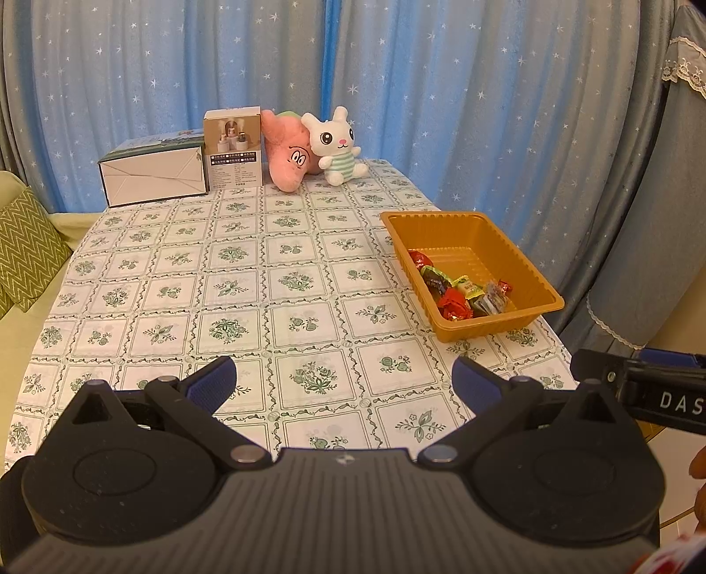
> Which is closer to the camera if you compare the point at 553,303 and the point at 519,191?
the point at 553,303
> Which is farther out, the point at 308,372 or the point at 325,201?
the point at 325,201
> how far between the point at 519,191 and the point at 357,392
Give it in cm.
107.7 centimetres
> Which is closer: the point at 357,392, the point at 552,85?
the point at 357,392
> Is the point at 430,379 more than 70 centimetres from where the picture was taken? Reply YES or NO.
NO
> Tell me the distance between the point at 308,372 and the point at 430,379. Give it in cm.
14.7 centimetres
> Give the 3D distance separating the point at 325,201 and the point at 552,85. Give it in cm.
88.2 centimetres
